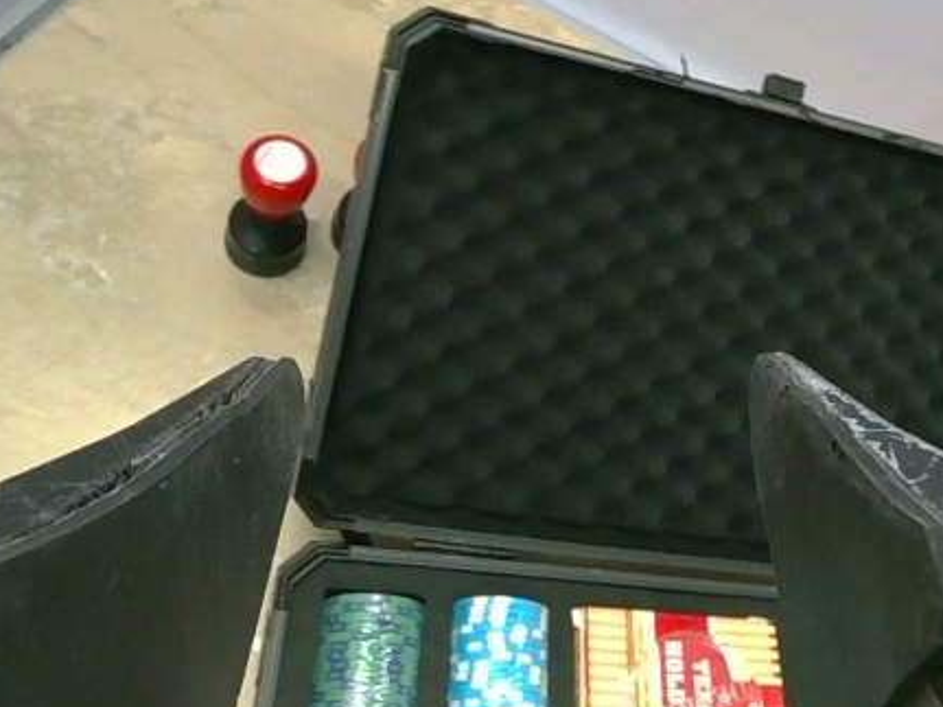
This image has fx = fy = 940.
Tell me the distance from the viewpoint to the red-topped black cylinder at (270, 204). -> 43.7 centimeters
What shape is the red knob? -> Rounded, like a ball
Does the red-topped black cylinder at (270, 204) lie left or right of the jaws? -> Left
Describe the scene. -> An open black case with a foam-lined lid sits on a beige, stone-like surface, holding green and blue stacks of chips and a red and yellow card box. To its left is a red-topped black stamp-like object, with a similar one partly hidden behind the lid. Two dark gripper fingers reach in from the left and right edges.
Is the foam lid at (679, 296) within a radius of 18 centimeters around the gripper fingertips? -> Nope
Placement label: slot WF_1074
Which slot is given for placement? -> WF_1074
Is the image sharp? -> No, it's a bit soft and grainy
